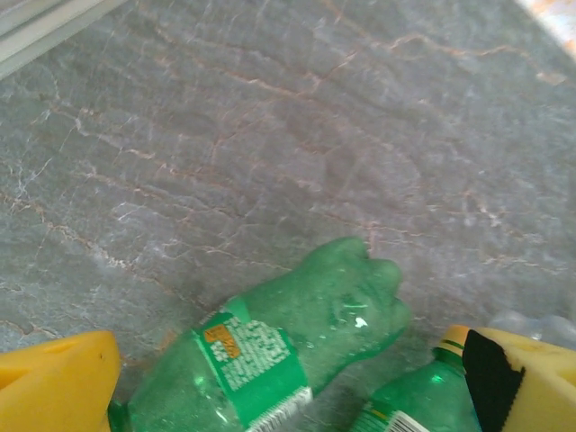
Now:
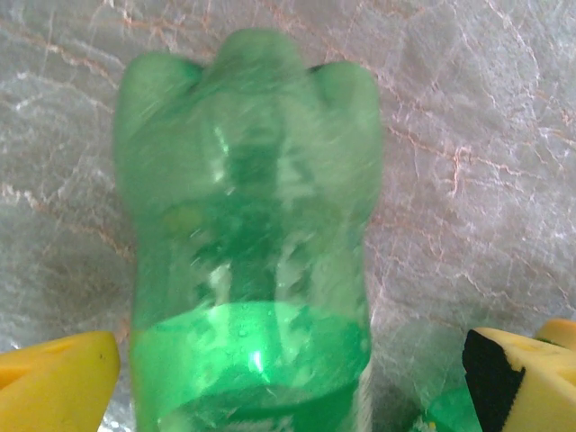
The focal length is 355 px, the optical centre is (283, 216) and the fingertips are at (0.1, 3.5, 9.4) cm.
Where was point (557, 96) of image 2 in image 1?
[436, 185]
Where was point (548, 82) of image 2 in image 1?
[427, 178]
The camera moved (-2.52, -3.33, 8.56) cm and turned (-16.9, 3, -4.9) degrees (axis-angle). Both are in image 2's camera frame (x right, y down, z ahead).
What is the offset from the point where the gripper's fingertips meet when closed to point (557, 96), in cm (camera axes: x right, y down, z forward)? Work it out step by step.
Match in image 1: (436, 185)
Lens distortion: small
With the camera's turn undone = (436, 185) rotated by (16.9, -3, 4.9) degrees = (430, 89)
Disparity in x = 430 − 557 = -127 px
Pixels from centre = 430 − 283 = 147 px
Depth = (focal length × move right − pixels from centre × move ahead) / disparity = (355 × (-2.52) − 147 × 8.56) / (-127) = (-894.6 − 1258.32) / (-127) = -2152.92 / (-127) = 17.0 cm
Right of the camera ≈ 13.3 cm
Down from the camera ≈ -5.8 cm
Offset = (right, down, depth) − fingertips = (13.3, -5.8, 17.0) − (0.1, 3.5, 9.4) = (13.2, -9.3, 7.6) cm
Between the fingers? no
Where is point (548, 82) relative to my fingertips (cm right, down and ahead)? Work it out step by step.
Match in image 1: (427, 178)
Lens distortion: small
With the camera's turn undone = (427, 178) rotated by (16.9, -3, 4.9) degrees = (423, 80)
Disparity in x = 423 − 548 = -125 px
Pixels from centre = 423 − 283 = 140 px
Depth = (focal length × move right − pixels from centre × move ahead) / disparity = (355 × (-2.52) − 140 × 8.56) / (-125) = (-894.6 − 1198.4) / (-125) = -2093 / (-125) = 16.7 cm
Right of the camera ≈ 12.6 cm
Down from the camera ≈ -6.4 cm
Offset = (right, down, depth) − fingertips = (12.6, -6.4, 16.7) − (0.1, 3.5, 9.4) = (12.5, -9.9, 7.3) cm
Between the fingers? no
